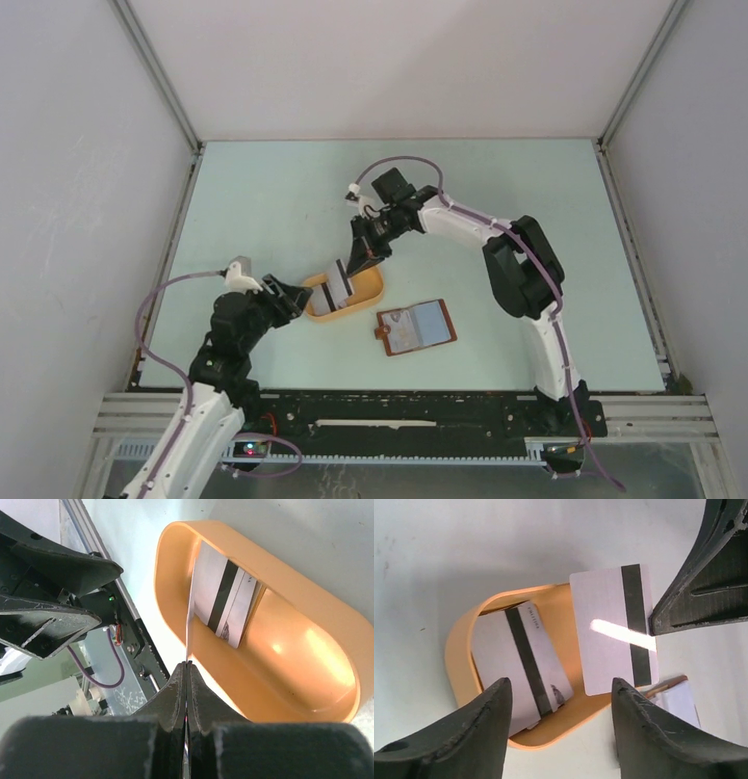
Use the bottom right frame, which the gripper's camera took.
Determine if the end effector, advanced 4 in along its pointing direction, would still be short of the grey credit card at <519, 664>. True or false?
False
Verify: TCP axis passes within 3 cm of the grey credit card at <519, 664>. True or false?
False
